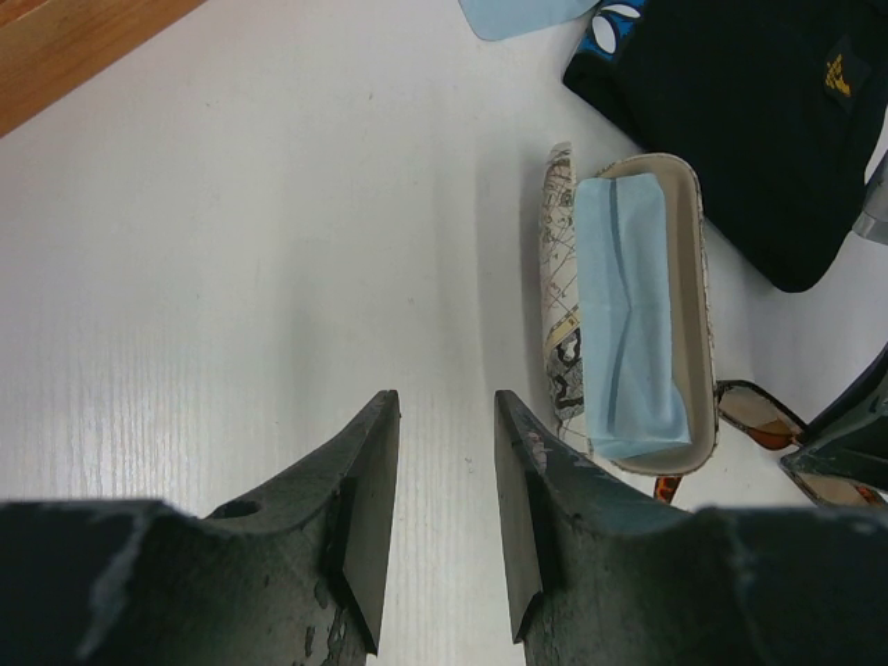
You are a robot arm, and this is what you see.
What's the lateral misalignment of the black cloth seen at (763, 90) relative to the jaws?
Right 193 mm
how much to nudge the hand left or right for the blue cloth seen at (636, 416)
Right 90 mm
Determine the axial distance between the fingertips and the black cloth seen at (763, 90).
237 mm
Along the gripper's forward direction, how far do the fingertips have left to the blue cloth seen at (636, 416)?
51 mm
